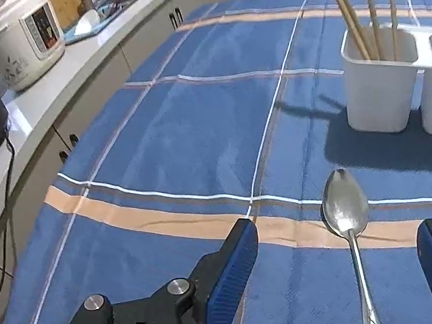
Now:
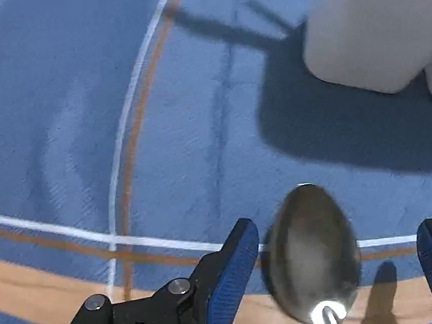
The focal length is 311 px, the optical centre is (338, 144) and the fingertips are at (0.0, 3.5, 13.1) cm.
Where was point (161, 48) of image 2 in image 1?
[275, 122]
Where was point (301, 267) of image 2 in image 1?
[337, 206]
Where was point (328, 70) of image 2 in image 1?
[360, 125]
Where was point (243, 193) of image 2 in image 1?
[315, 181]
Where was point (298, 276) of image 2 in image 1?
[337, 212]
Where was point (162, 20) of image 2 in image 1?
[274, 109]
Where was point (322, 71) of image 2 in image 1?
[357, 126]
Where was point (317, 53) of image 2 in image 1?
[351, 117]
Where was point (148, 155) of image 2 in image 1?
[271, 167]
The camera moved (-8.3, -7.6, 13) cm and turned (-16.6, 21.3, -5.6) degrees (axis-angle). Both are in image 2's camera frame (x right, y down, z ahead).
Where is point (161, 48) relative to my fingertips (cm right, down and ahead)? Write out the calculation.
In image 1: (275, 122)
Lens distortion: too large to triangulate
Depth by eye ~ 14.4 cm
Right of the camera ~ -9.7 cm
Down from the camera ~ -5.2 cm
Offset = (right, down, depth) - fingertips = (-9.7, -5.2, 14.4) - (0.0, 3.5, 13.1) = (-9.7, -8.7, 1.3) cm
Between the fingers? no
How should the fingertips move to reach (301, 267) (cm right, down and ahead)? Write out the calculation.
In image 1: (337, 206)
Lens distortion: small
Corrected for the turn = (337, 206) rotated by (16.6, -21.3, 5.6) degrees = (214, 109)
Parallax in y = 109 - 267 = -158 px
Pixels from centre = 109 - 144 = -35 px
Depth = (focal length * move down - pixels from centre * move ahead) / parallax = (311 * (-7.6) - (-35) * 13) / (-158) = (-2363.6 - (-455)) / (-158) = -1908.6 / (-158) = 12.1 cm
Right of the camera ~ -1.5 cm
Down from the camera ~ 5.1 cm
Offset = (right, down, depth) - fingertips = (-1.5, 5.1, 12.1) - (0.0, 3.5, 13.1) = (-1.5, 1.6, -1.0) cm
Between the fingers? maybe
